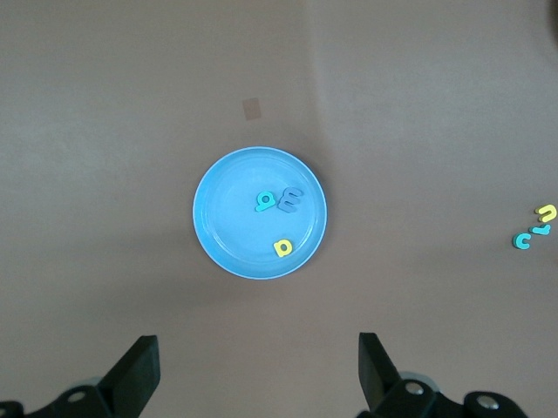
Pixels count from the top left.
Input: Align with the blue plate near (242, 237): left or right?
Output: My answer: left.
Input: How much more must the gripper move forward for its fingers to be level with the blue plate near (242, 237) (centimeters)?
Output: About 36.0 cm, forward only.
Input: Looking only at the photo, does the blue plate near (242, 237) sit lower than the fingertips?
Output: No.
